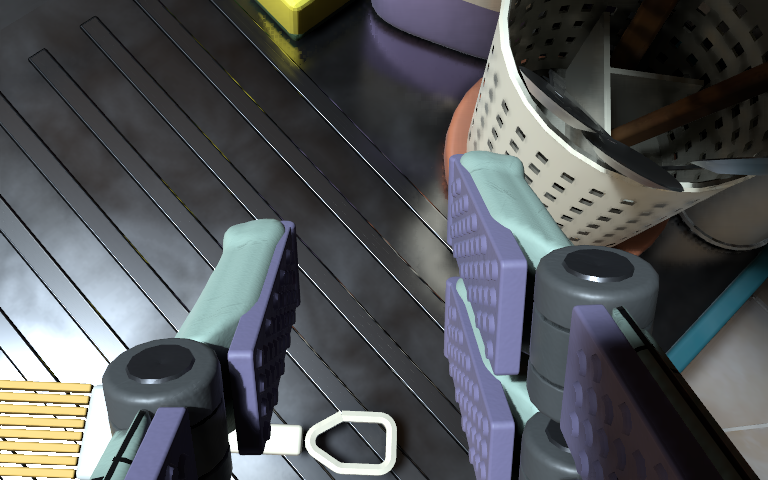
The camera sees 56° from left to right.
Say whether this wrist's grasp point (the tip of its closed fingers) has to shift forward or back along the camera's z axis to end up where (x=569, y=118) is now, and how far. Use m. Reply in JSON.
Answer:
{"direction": "forward", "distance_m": 0.112}

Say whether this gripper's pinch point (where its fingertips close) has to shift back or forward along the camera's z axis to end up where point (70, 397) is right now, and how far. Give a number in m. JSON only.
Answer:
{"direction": "forward", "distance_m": 0.214}

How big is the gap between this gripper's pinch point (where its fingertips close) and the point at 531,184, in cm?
21.0

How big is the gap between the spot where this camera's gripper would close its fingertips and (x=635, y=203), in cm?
20.3

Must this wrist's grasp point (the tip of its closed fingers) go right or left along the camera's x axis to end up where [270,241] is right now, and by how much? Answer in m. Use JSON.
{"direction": "left", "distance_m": 0.019}

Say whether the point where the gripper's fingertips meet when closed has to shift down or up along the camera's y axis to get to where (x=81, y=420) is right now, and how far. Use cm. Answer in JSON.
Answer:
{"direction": "down", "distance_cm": 7.3}

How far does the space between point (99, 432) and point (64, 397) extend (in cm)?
2.5

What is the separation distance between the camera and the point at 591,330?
0.258 ft

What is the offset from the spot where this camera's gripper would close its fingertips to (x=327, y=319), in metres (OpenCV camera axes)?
(-0.027, 0.030, 0.248)

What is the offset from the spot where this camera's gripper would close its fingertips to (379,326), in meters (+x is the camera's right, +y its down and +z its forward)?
(0.000, 0.034, 0.247)

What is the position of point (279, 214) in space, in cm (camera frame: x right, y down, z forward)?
(-5.6, -1.4, 39.3)

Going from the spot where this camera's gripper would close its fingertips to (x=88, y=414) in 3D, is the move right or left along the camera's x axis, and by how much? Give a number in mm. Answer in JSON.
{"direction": "left", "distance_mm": 137}

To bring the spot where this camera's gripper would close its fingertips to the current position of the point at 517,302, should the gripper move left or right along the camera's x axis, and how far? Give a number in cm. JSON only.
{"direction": "right", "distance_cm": 2.0}

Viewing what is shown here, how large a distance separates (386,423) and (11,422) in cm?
17.5

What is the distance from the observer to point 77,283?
1.216ft

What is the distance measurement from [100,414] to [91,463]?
22 millimetres

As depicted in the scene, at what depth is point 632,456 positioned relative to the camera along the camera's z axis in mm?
66

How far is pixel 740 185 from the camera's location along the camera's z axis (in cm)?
36.9

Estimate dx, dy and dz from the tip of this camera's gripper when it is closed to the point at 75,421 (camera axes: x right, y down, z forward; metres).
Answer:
(-0.142, 0.074, 0.210)

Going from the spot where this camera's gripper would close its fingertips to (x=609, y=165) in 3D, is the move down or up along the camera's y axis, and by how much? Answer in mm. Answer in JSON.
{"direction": "up", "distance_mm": 40}
